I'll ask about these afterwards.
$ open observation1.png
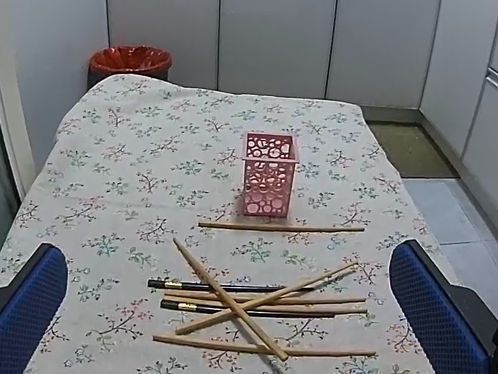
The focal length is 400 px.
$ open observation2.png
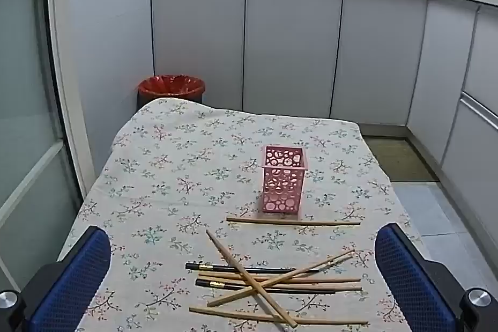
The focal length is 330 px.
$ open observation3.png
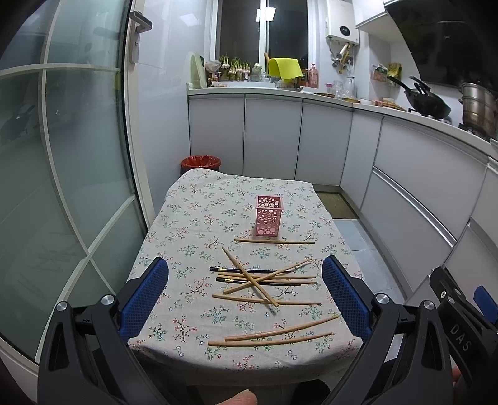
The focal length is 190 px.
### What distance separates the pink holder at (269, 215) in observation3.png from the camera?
approximately 52.3 centimetres

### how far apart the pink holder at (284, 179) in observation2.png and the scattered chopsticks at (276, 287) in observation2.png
approximately 18.4 centimetres

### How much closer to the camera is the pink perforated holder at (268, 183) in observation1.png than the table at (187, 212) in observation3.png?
10.6 centimetres

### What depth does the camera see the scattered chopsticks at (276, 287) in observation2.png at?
approximately 42.9 centimetres

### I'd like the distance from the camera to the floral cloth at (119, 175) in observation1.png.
approximately 64.1 centimetres

